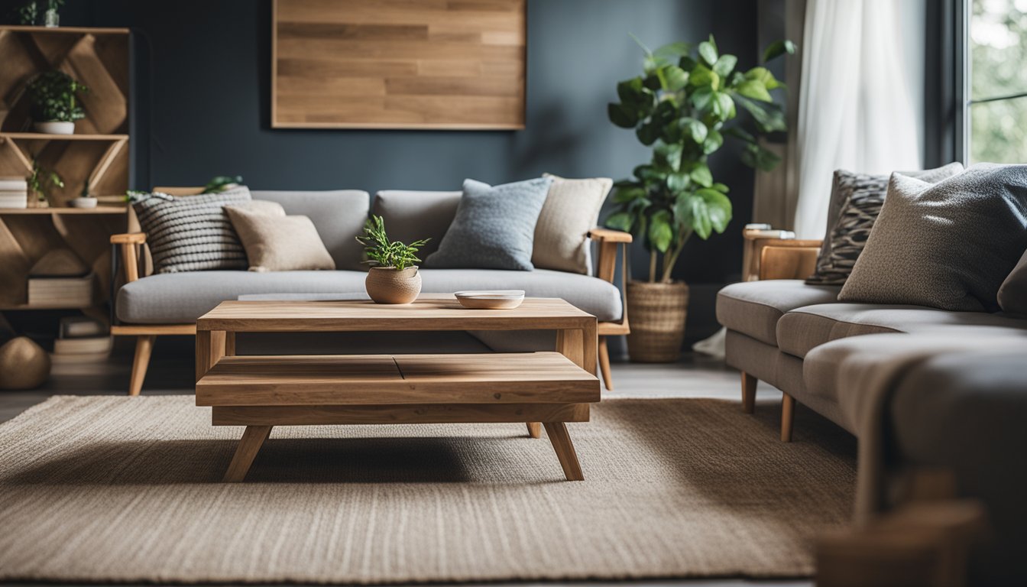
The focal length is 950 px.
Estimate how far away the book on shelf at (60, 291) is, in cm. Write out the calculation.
Edge pixels: (27, 291), (93, 291)
Real size ≈ 33.7 cm
Apparent size = 93 − 27 = 66 px
Depth = focal length × real size / apparent size = 950 × 33.7 / 66 = 485.1 cm
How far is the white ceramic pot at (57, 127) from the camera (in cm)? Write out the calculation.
Edge pixels: (34, 127), (75, 128)
Real size ≈ 20.6 cm
Apparent size = √((75 − 34)² + (128 − 127)²) = 41 px
Depth = focal length × real size / apparent size = 950 × 20.6 / 41 = 477.3 cm
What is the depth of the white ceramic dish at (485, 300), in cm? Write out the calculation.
Edge pixels: (456, 299), (525, 297)
Real size ≈ 20.1 cm
Apparent size = √((525 − 456)² + (299 − 297)²) = 69 px
Depth = focal length × real size / apparent size = 950 × 20.1 / 69 = 276.7 cm
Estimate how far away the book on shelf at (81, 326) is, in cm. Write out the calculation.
Edge pixels: (59, 328), (108, 328)
Real size ≈ 25.3 cm
Apparent size = 108 − 59 = 49 px
Depth = focal length × real size / apparent size = 950 × 25.3 / 49 = 490.5 cm
